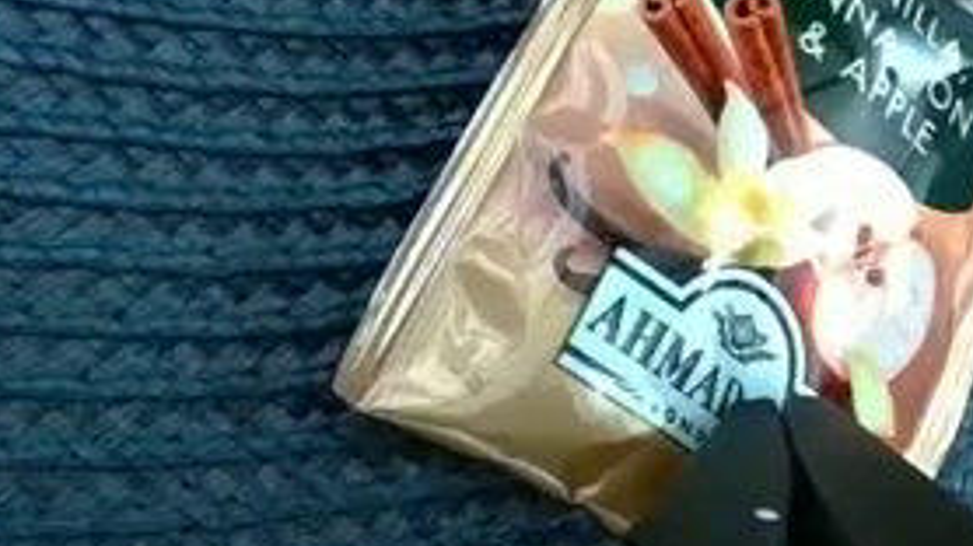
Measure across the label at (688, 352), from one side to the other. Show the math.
Real size ≈ 1.5 cm
Edge pixels: (646, 422), (739, 270)
Apparent size = √((739 - 646)² + (422 - 270)²) = 178 px
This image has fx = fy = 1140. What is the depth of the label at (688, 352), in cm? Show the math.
Distance from the camera = focal length · real size / apparent size = 1140 · 1.5 / 178 = 9.6 cm
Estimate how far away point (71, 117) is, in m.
0.08
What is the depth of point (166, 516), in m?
0.08
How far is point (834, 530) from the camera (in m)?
0.08
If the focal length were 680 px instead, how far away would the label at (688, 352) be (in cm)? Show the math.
Distance from the camera = focal length · real size / apparent size = 680 · 1.5 / 178 = 5.7 cm
